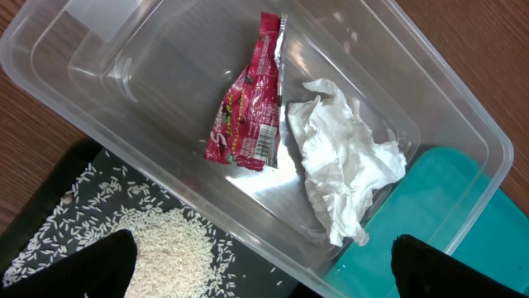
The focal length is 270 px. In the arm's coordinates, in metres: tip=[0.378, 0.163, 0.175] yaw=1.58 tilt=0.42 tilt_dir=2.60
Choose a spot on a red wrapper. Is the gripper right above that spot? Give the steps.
Red wrapper: at (243, 141)
Going straight down, the gripper lands at: (225, 165)
Error right in the picture ≈ 0.015 m
Error up in the picture ≈ 0.024 m
Picture right, in the arm's axes = (cos(yaw), sin(yaw)) = (cos(1.58), sin(1.58)) = (-0.009, 1.000)
Picture up, in the arm's axes = (-sin(yaw), cos(yaw)) = (-1.000, -0.009)
Move = error right × picture right + error up × picture up = 0.015 × (-0.009, 1.000) + 0.024 × (-1.000, -0.009) = (-0.024, 0.015) m
Target = tip + move = (0.378, 0.163) + (-0.024, 0.015) = (0.354, 0.178) m
Distance to move = √((-0.024)² + 0.015²) = 0.028 m
Lined up (within 0.02 m)? 0.028 ≥ 0.02, so no
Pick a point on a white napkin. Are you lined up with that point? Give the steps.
White napkin: at (353, 165)
Going straight down, the gripper lands at: (225, 165)
Error right in the picture ≈ 0.117 m
Error up in the picture ≈ 0.003 m
Picture right, in the arm's axes = (cos(yaw), sin(yaw)) = (cos(1.58), sin(1.58)) = (-0.009, 1.000)
Picture up, in the arm's axes = (-sin(yaw), cos(yaw)) = (-1.000, -0.009)
Move = error right × picture right + error up × picture up = 0.117 × (-0.009, 1.000) + 0.003 × (-1.000, -0.009) = (-0.004, 0.117) m
Target = tip + move = (0.378, 0.163) + (-0.004, 0.117) = (0.374, 0.280) m
Distance to move = √((-0.004)² + 0.117²) = 0.117 m
Lined up (within 0.02 m)? 0.117 ≥ 0.02, so no
